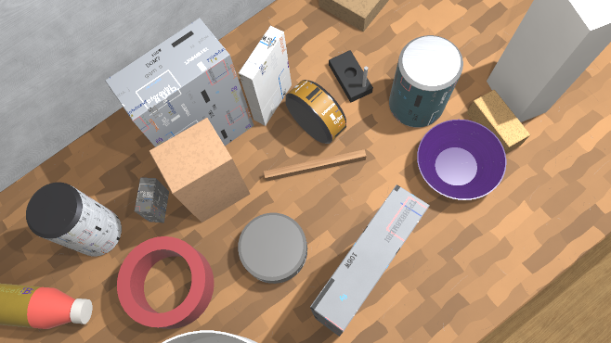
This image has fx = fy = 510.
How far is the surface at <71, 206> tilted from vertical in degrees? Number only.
89
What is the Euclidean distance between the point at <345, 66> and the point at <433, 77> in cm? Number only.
15.4
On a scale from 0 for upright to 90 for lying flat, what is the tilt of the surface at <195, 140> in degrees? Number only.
90
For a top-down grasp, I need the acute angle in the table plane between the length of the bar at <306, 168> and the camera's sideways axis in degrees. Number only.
12
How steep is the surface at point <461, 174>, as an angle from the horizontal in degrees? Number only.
0
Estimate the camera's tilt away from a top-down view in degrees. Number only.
20
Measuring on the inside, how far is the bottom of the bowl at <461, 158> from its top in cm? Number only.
2.8
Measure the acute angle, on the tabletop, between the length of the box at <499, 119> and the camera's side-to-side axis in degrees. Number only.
60
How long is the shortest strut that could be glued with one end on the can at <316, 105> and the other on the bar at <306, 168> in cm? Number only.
1.8
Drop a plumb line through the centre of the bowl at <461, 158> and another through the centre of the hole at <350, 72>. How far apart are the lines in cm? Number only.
19.1
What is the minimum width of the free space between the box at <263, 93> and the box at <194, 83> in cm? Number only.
0.5
